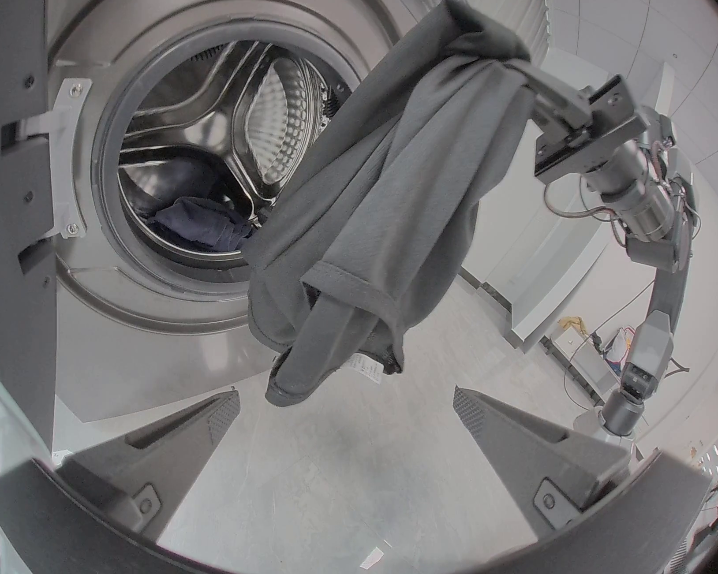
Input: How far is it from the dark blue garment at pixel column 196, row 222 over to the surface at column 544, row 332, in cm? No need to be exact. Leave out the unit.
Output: 213
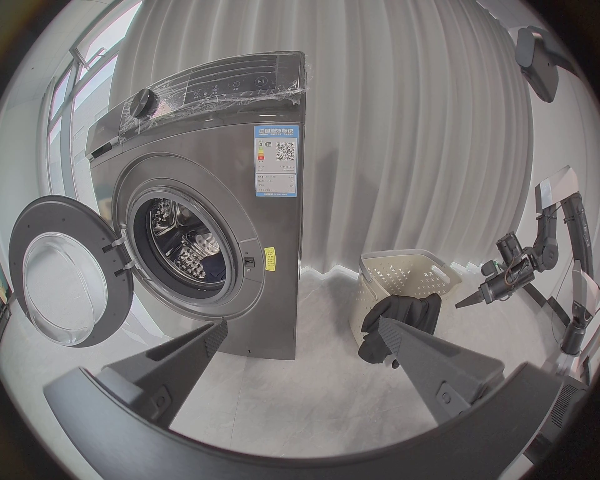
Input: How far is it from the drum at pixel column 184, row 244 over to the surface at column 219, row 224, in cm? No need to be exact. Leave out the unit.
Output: 50
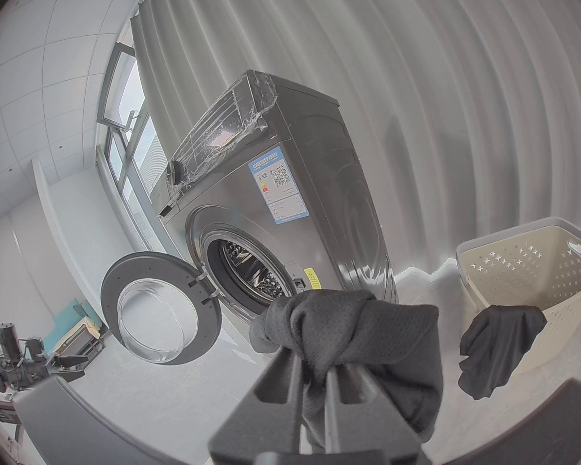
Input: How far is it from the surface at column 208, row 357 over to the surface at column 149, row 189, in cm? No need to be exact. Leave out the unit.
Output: 247
